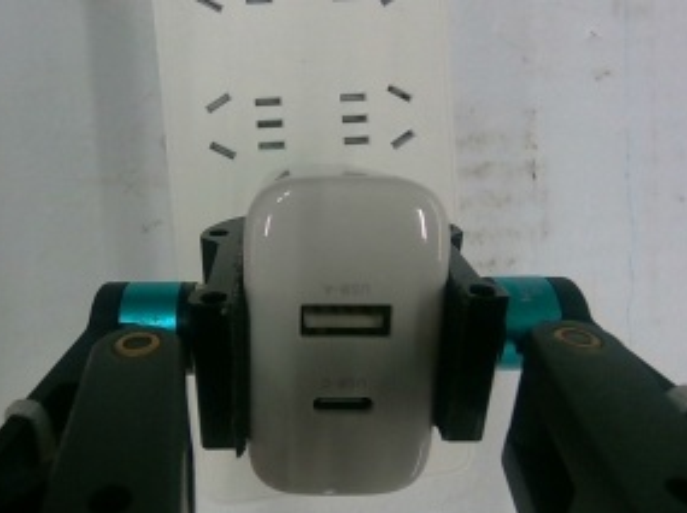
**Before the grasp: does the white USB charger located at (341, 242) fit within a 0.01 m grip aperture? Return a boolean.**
false

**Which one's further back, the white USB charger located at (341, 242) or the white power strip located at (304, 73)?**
the white power strip

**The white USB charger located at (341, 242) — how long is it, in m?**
0.059 m

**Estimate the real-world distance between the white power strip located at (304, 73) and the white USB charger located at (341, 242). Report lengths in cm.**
8.6 cm

